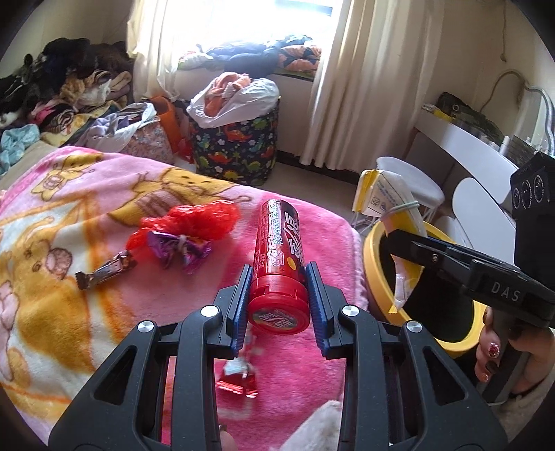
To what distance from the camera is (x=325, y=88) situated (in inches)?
39.68

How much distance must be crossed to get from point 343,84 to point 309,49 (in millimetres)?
371

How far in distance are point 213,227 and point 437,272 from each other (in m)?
0.219

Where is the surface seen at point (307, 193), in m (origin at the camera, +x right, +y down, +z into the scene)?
(0.185, -0.166, 1.310)

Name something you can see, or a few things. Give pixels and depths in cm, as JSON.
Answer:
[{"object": "red candy tube", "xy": [279, 257], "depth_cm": 10.9}]

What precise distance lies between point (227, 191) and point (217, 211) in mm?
110

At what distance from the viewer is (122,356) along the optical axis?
0.154ft

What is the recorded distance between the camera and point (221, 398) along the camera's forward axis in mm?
124

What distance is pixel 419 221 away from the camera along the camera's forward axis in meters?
0.132

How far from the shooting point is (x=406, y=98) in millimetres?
930

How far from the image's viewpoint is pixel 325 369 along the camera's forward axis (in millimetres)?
166

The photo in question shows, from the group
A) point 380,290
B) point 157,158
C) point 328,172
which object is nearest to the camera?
point 380,290

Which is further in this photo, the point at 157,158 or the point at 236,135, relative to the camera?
the point at 157,158

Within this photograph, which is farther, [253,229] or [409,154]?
[409,154]

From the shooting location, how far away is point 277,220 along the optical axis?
138mm

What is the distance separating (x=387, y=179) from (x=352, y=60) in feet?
3.890

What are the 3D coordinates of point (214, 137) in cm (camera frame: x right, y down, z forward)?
(-33.2, -43.7, 103.3)

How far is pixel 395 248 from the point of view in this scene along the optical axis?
13.3cm
